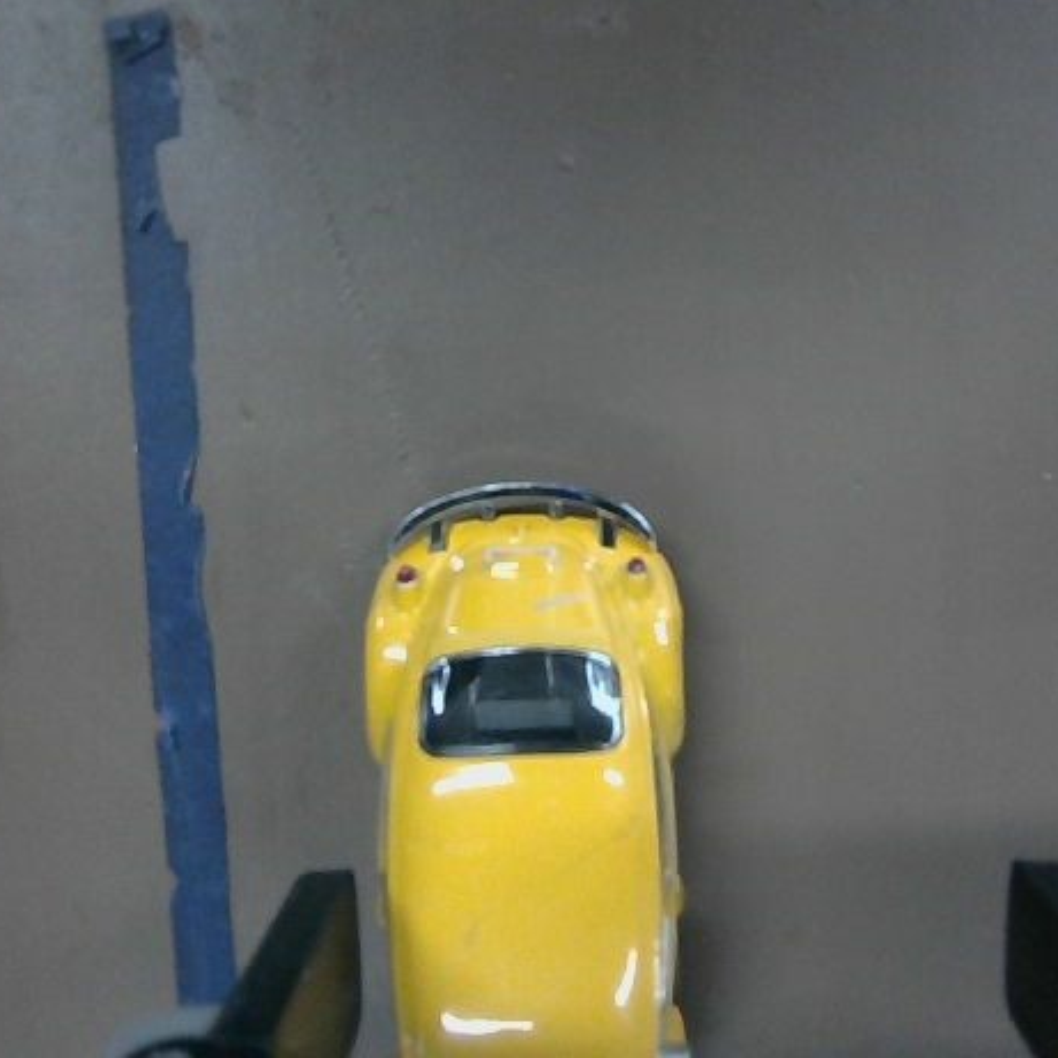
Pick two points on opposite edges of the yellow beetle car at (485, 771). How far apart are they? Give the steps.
Actual span ≈ 4.0 cm
Opposite edges: (385, 773), (670, 769)
Apparent span = √((670 − 385)² + (773 − 769)²) = 285 px
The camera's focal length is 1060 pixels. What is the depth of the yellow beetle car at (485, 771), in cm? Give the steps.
Distance = focal length × actual span / apparent span = 1060 × 4.0 / 285 = 14.9 cm
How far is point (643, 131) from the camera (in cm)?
17.1
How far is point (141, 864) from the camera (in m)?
0.180
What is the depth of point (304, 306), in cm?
17.2
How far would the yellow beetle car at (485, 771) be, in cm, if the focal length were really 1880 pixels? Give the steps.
Distance = focal length × actual span / apparent span = 1880 × 4.0 / 285 = 26.4 cm
